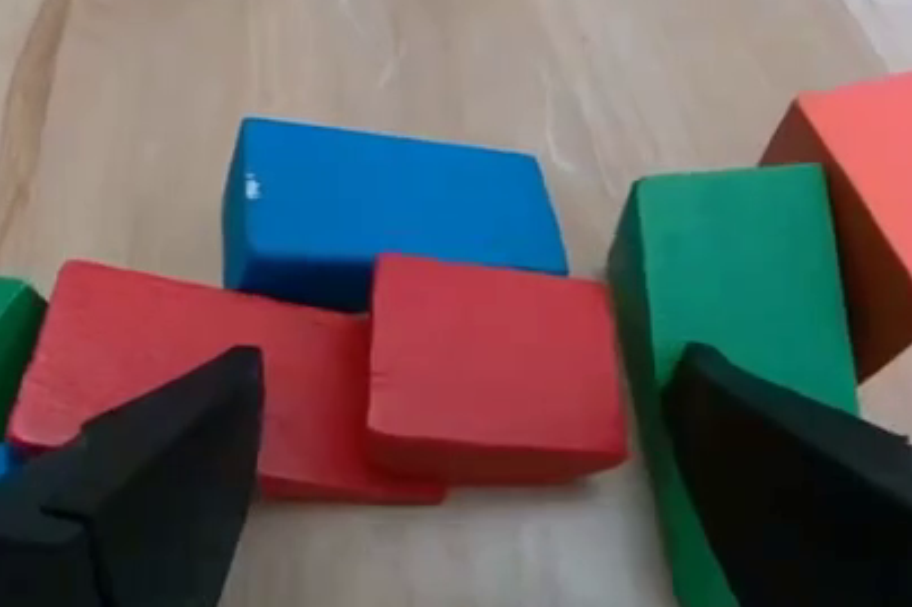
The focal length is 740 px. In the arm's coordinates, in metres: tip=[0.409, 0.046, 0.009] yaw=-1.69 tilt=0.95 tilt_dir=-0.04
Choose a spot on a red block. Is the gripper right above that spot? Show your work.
Red block: pixel (493, 368)
Where the gripper would land: (474, 371)
Offset right in the image ≈ 0.002 m
Offset up in the image ≈ -0.001 m
Image right, in the arm's axes = (cos(yaw), sin(yaw)) = (cos(-1.69), sin(-1.69)) = (-0.119, -0.993)
Image up, in the arm's axes = (-sin(yaw), cos(yaw)) = (0.993, -0.119)
Move = offset right × image right + offset up × image up = 0.002 × (-0.119, -0.993) + (-0.001) × (0.993, -0.119) = (-0.001, -0.002) m
Target = tip + move = (0.409, 0.046) + (-0.001, -0.002) = (0.408, 0.044) m
Distance to move = √((-0.001)² + (-0.002)²) = 0.002 m
Lined up (within 0.02 m)? 0.002 < 0.02, so yes
